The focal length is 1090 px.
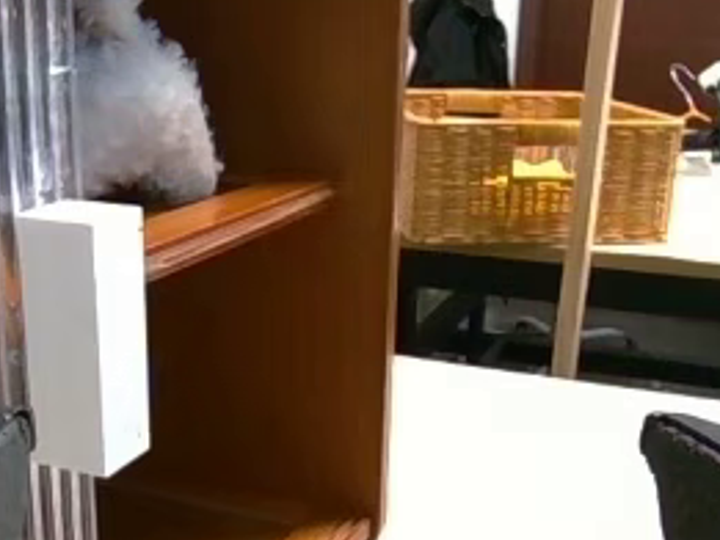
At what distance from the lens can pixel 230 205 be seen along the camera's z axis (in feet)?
1.39

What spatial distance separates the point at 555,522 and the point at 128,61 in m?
0.31

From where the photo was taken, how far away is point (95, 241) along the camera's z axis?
0.24m

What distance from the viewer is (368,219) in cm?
48.0

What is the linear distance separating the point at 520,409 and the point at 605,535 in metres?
0.20

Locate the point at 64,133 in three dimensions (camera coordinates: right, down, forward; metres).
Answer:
(-0.070, -0.032, 0.258)

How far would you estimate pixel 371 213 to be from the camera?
479mm

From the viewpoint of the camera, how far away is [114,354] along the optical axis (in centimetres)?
25.0

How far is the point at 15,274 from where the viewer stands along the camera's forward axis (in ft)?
0.80

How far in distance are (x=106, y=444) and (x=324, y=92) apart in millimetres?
258

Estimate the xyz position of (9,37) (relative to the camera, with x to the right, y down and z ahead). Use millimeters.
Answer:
(-76, -51, 239)

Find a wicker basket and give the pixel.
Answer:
(542, 161)

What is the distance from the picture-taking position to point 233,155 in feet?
1.61

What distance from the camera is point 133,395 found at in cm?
26.1
